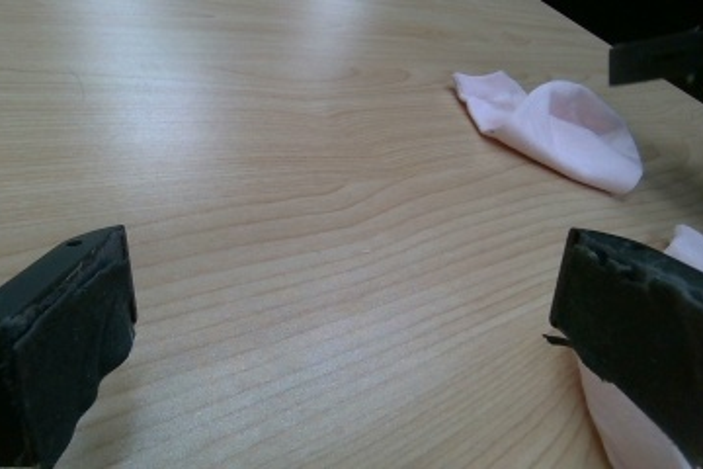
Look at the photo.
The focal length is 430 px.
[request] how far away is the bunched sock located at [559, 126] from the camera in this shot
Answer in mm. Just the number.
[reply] 260
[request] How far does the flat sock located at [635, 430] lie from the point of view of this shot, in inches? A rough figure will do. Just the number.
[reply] 4
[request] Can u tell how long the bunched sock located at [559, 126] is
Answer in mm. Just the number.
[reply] 125
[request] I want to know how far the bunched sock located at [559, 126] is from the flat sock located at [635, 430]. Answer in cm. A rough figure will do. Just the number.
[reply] 21
